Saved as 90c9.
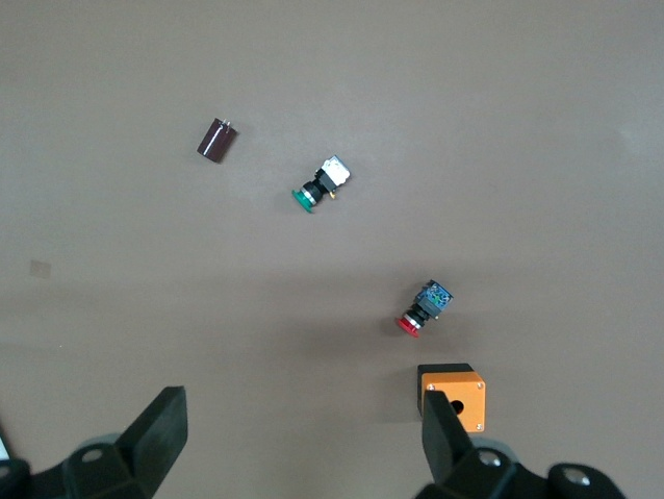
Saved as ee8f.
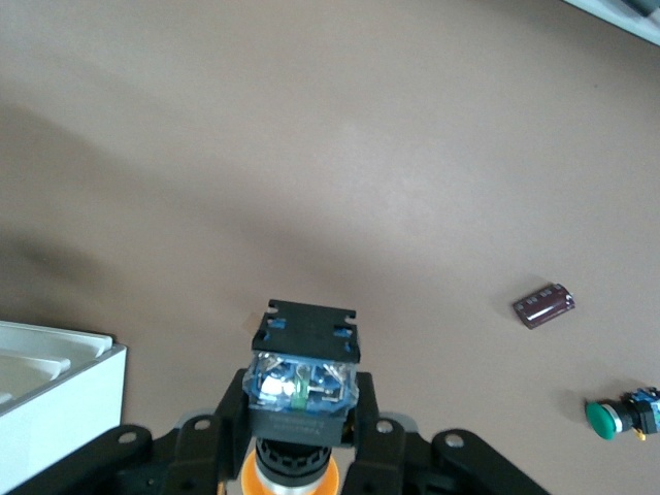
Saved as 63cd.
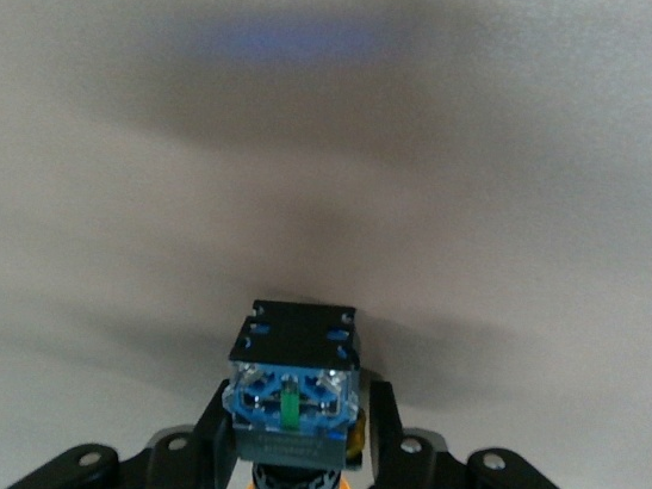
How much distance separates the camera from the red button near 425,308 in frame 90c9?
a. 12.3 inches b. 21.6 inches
b
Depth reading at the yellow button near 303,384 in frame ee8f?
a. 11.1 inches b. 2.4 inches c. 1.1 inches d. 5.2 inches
d
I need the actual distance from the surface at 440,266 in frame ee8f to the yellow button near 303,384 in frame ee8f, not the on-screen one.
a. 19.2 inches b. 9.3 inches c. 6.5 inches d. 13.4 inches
d
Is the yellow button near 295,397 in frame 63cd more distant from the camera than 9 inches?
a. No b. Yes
a
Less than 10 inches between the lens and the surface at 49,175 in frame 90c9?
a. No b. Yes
a
